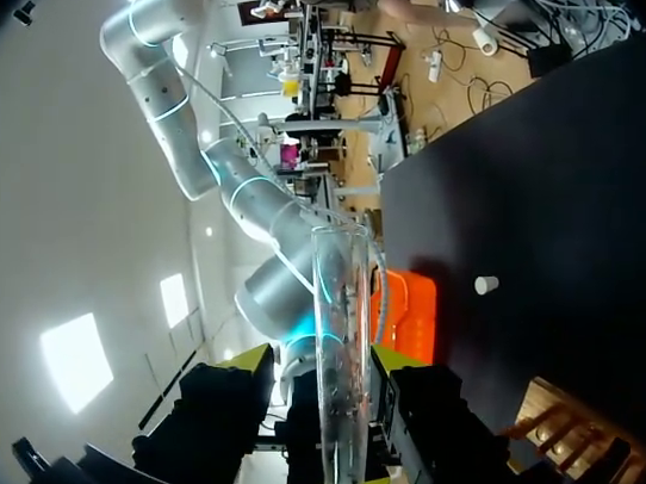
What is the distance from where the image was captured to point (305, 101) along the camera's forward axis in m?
4.541

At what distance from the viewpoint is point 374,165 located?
7.999ft

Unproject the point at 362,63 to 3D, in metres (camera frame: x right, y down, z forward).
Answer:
(0.534, -2.366, 2.718)

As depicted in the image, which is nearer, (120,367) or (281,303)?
(281,303)

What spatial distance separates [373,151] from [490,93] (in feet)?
5.177

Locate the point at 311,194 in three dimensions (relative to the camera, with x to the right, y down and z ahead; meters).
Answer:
(-0.211, -0.890, 4.735)

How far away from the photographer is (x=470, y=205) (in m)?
0.307

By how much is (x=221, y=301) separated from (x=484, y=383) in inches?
189.53

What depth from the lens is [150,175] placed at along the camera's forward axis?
7.967 ft

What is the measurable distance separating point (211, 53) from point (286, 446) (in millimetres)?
6025

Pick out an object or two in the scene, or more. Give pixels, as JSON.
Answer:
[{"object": "test tube", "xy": [340, 347]}]

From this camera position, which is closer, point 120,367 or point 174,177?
point 120,367

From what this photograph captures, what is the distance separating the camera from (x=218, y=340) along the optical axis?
395.0 centimetres

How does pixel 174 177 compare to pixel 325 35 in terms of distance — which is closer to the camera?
pixel 325 35

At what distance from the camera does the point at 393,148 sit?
201.0cm

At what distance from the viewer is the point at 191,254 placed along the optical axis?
351.1cm

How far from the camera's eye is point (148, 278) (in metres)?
2.258

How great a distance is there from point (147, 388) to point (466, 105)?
3.442m
